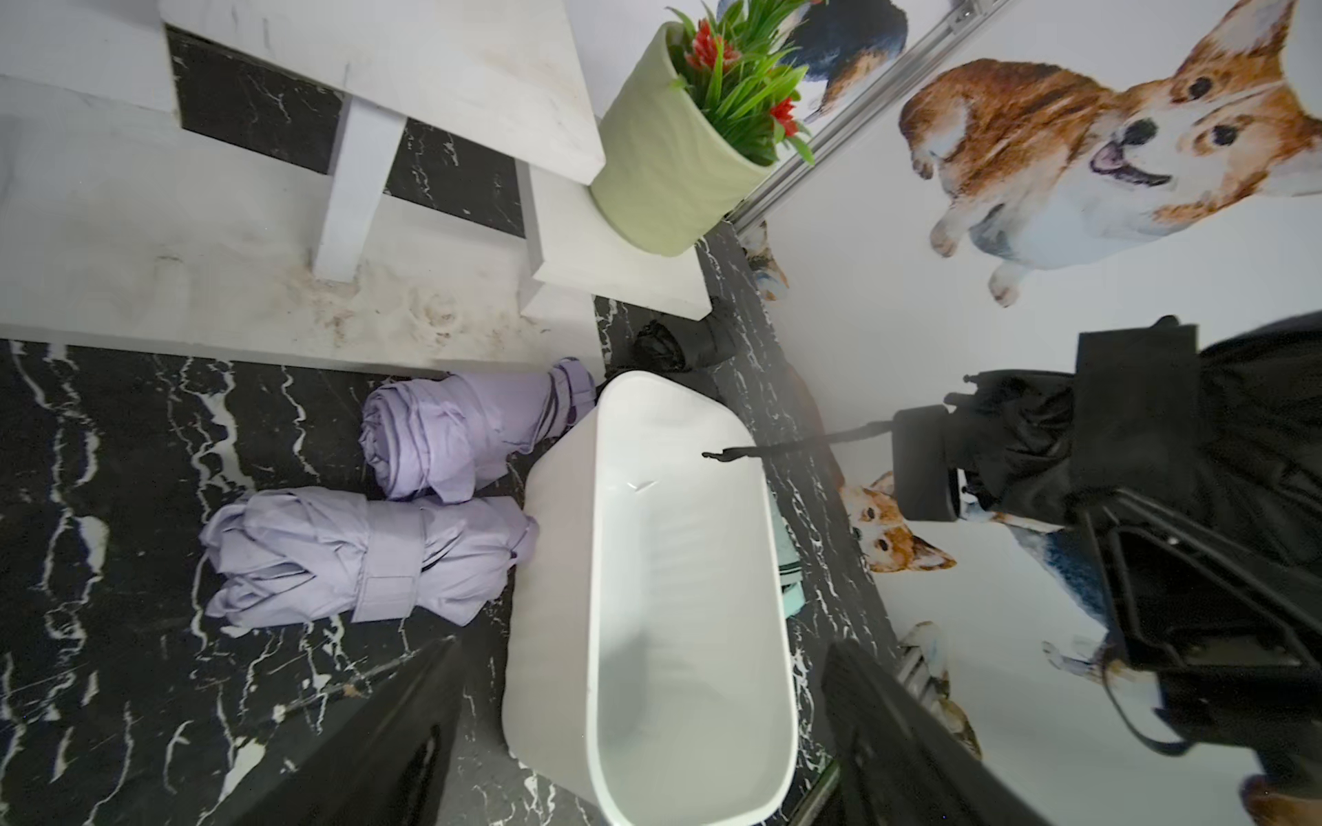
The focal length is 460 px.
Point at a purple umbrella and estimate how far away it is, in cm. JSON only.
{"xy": [443, 431], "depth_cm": 30.2}
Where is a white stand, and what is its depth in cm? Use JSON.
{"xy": [369, 133], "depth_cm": 23.9}
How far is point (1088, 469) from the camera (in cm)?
17.2
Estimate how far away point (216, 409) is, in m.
0.274
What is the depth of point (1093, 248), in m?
0.528
